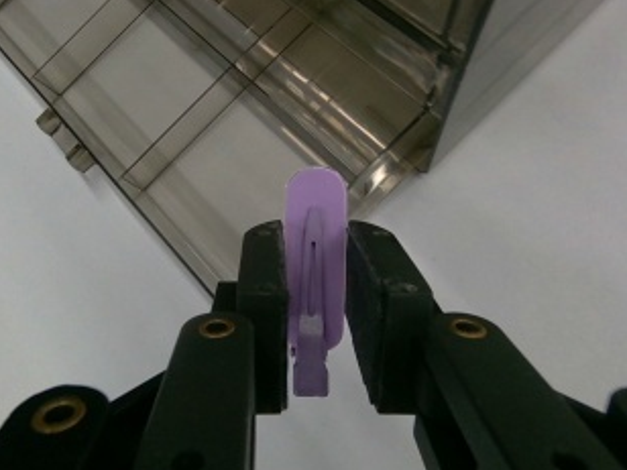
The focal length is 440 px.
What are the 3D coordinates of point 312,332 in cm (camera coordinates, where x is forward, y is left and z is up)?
(9.0, 0.0, -2.0)

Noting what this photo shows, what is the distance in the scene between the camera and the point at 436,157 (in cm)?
16.4

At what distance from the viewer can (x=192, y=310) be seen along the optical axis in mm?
175

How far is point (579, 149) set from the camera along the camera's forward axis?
172mm

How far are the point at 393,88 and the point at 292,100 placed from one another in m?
0.042

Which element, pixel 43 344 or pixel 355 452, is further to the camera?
pixel 43 344

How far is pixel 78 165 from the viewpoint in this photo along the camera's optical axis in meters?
0.176

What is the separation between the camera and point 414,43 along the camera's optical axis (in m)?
0.115

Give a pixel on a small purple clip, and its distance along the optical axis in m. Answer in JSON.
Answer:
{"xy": [314, 259], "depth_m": 0.092}

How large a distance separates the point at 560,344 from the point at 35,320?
0.674 feet

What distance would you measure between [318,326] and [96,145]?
0.512ft

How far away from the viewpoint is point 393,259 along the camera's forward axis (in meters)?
0.083

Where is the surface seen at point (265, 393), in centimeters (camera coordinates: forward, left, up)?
(7.6, 0.8, -2.7)

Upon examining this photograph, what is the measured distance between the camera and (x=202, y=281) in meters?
0.177

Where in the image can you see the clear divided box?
[257, 88]

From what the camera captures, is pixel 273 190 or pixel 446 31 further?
pixel 273 190

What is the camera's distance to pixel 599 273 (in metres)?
0.161

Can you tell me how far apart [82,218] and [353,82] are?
0.434 ft

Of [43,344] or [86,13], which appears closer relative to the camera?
[43,344]
